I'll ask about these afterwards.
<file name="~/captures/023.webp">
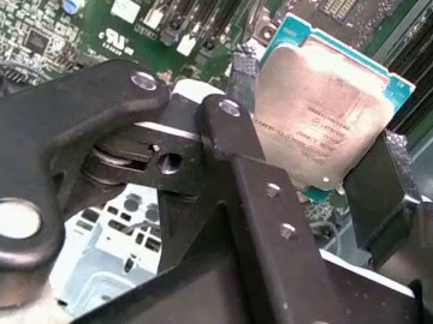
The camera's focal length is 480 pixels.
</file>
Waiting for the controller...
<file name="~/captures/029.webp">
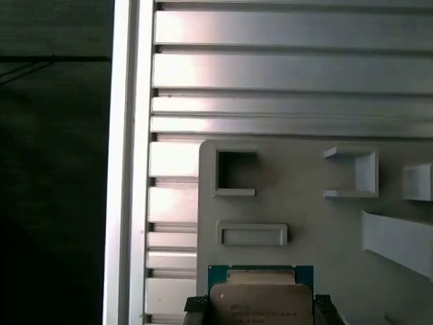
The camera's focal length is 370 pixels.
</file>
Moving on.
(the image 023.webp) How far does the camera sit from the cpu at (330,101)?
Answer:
13.7 centimetres
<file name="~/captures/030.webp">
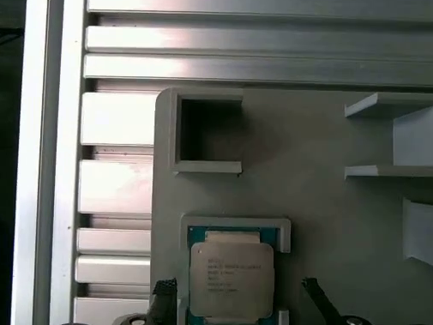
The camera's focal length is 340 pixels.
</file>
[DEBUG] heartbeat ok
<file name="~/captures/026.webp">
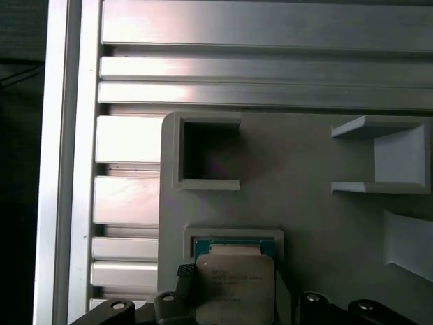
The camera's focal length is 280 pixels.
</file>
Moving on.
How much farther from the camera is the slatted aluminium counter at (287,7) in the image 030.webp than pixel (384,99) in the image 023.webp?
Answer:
6.4 centimetres
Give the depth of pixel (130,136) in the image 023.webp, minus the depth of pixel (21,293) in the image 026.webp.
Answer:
-92.9 centimetres
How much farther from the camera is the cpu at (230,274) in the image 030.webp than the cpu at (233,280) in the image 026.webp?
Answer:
2.7 centimetres
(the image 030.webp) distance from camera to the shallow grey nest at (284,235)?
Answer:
17.8 centimetres
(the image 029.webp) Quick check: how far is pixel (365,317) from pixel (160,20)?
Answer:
31.6 centimetres
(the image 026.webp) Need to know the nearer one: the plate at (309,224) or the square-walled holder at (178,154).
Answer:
The square-walled holder
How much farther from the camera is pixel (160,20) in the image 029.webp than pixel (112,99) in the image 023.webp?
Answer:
24.0 centimetres
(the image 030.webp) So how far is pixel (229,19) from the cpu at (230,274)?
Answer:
14.5 centimetres
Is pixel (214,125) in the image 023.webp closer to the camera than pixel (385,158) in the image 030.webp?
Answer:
Yes
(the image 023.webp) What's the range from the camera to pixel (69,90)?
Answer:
9.2 centimetres
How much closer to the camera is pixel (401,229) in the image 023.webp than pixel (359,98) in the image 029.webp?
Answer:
20.3 centimetres
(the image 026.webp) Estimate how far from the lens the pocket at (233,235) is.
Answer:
16.3 centimetres
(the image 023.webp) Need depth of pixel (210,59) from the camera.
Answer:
27.2 centimetres
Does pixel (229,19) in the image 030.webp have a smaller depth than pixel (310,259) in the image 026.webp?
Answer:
No
